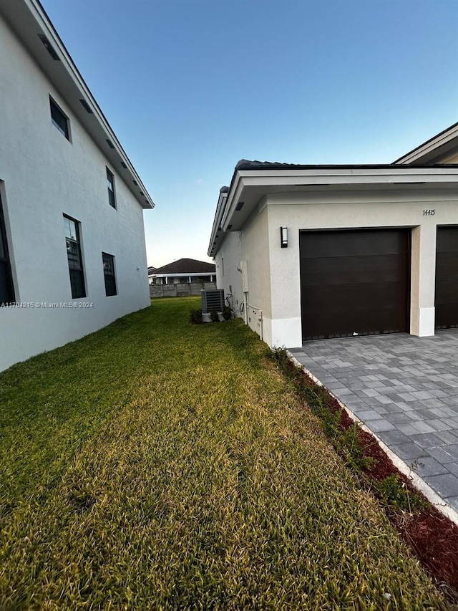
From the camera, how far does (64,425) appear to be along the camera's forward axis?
2.69 metres

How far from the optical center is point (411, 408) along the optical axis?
2.69 meters

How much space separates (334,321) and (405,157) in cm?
624

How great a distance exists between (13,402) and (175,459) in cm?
259

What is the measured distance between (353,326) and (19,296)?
673 cm

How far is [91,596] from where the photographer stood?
1.18 metres

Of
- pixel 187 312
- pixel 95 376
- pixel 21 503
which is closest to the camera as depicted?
pixel 21 503

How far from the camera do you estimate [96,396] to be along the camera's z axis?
11.0 ft

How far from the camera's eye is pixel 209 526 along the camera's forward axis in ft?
4.94

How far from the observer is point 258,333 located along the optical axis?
6242 mm

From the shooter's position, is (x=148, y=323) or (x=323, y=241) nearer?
(x=323, y=241)

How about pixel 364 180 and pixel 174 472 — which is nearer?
pixel 174 472

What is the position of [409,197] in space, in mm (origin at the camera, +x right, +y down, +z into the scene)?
(3691, -2207, 5129)

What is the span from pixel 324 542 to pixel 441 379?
120 inches

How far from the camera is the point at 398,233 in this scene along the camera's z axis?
545 centimetres

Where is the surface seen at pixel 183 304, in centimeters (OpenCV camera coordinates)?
(-302, -10, 1670)

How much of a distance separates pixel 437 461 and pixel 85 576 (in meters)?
2.45

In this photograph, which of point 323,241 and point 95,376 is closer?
point 95,376

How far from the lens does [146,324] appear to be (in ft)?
29.7

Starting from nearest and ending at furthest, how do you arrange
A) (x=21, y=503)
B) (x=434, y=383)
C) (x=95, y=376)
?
(x=21, y=503), (x=434, y=383), (x=95, y=376)

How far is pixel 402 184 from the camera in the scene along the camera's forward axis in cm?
474

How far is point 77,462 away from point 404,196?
6714 mm

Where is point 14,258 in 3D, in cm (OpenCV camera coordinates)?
(-394, -85, 461)
